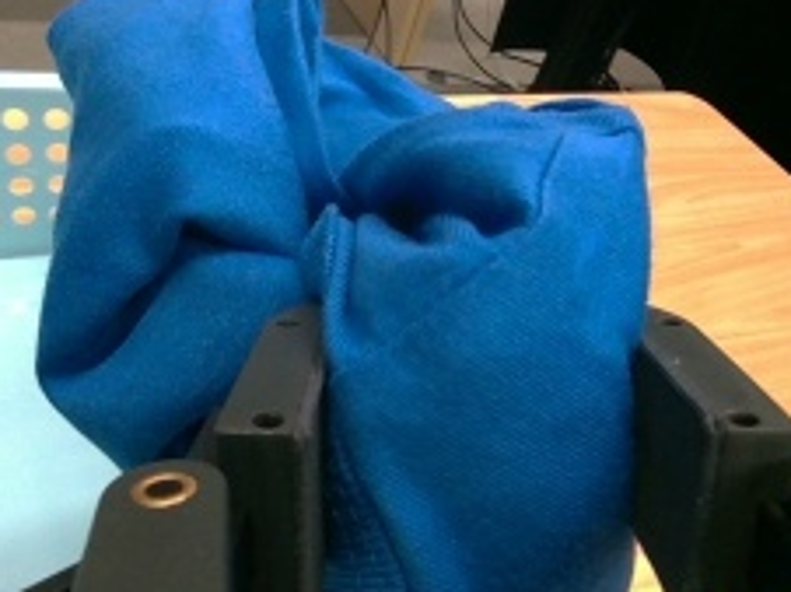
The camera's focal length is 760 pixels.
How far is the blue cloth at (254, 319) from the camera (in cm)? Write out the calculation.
True size ≈ 7.6 cm
Edge pixels: (44, 312), (639, 333)
Size in pixels = sqrt((639 - 44)^2 + (333 - 312)^2) = 595 px
Depth = focal length * true size / size in pixels = 760 * 7.6 / 595 = 9.7 cm
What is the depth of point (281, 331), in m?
0.089
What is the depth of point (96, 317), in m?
0.099
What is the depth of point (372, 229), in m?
0.091
